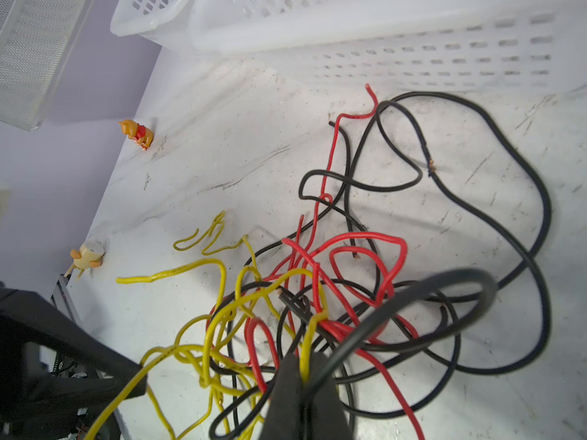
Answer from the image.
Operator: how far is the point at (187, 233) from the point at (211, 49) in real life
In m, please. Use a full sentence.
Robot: The real-world distance between the point at (211, 49) and the point at (187, 233) is approximately 0.203 m.
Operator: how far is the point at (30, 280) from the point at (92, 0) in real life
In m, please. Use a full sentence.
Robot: The real-world distance between the point at (92, 0) and the point at (30, 280) is approximately 0.492 m.
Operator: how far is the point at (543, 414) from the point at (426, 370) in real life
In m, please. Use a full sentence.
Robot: The real-world distance between the point at (426, 370) and the point at (543, 414) is approximately 0.048 m.
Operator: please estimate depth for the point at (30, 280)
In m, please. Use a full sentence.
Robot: The point at (30, 280) is at a depth of 0.546 m.
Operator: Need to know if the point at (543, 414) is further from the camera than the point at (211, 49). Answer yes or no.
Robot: no
